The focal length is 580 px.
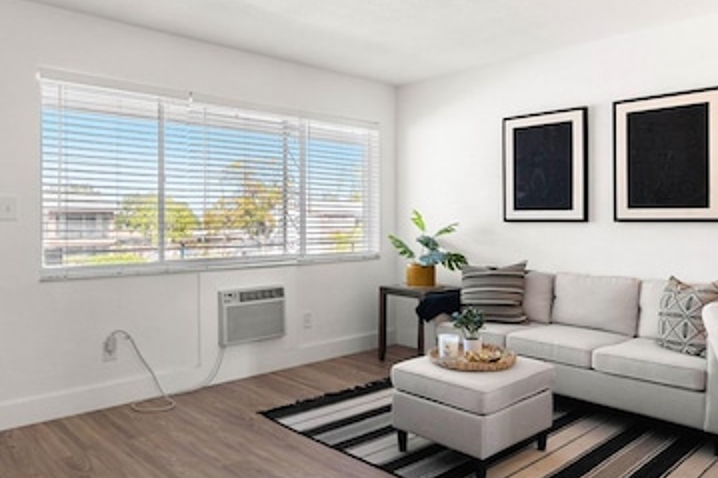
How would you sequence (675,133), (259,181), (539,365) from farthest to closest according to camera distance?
(259,181) > (675,133) > (539,365)

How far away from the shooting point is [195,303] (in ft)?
14.2

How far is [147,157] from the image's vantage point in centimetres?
414

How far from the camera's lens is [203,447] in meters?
3.18

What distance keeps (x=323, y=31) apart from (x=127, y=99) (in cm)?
140

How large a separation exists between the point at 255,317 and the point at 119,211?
1.24 metres

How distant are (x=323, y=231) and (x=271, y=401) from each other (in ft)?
5.63

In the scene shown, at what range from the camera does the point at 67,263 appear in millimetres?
3821

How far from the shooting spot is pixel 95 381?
12.7 ft

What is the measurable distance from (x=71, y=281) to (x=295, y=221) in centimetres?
179

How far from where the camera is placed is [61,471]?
9.58 feet

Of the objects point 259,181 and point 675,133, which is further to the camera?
point 259,181

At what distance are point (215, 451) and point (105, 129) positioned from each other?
7.26 ft

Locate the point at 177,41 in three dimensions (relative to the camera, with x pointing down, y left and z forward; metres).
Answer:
(-1.38, 1.26, 4.24)

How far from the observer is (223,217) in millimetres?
4523

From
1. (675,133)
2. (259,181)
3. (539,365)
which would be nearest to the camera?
(539,365)

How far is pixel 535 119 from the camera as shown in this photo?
454 cm

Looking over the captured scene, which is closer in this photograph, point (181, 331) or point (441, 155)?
point (181, 331)

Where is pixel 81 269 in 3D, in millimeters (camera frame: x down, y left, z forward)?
(198, 1758, 3855)

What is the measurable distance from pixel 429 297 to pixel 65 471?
2.69m

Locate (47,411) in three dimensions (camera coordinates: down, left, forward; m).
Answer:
(1.05, 1.88, 3.67)

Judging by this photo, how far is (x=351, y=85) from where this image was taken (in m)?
5.36

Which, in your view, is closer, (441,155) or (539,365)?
(539,365)
